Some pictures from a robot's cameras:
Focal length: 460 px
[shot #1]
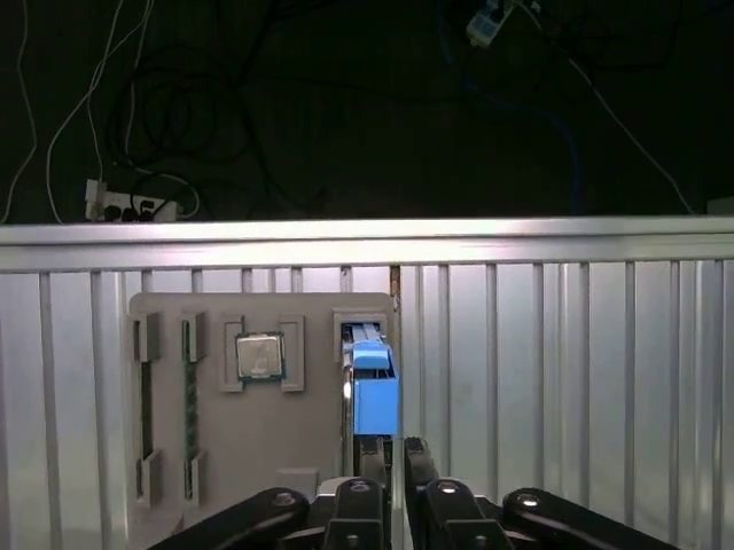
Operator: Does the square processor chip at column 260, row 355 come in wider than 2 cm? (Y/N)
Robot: Y.
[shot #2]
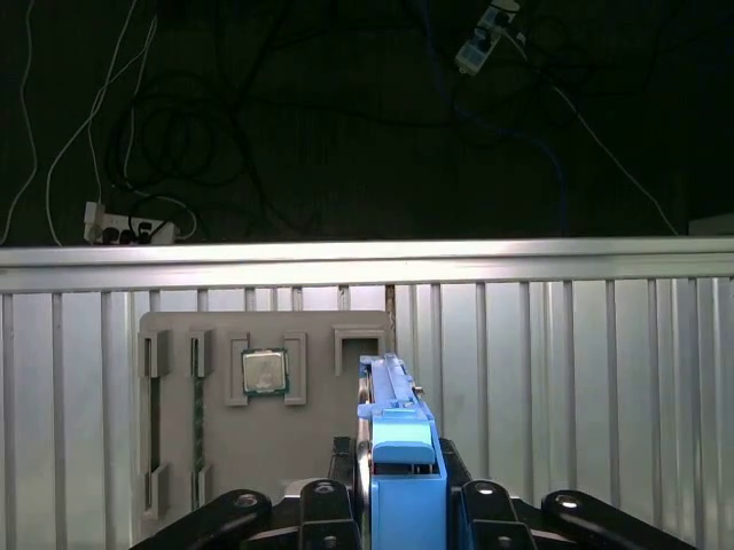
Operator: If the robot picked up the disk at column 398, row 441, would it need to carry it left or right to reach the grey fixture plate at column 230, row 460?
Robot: Left.
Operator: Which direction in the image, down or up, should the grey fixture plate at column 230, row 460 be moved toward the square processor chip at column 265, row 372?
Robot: Up.
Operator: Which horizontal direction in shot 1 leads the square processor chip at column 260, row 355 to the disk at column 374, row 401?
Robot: Right.
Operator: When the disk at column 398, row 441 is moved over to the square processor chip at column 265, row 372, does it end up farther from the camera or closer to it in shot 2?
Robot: Farther.
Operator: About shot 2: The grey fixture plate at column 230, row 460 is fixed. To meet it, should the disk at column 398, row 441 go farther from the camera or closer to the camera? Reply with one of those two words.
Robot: Farther.
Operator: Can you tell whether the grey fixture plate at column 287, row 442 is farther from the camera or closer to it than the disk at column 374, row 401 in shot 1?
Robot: Farther.
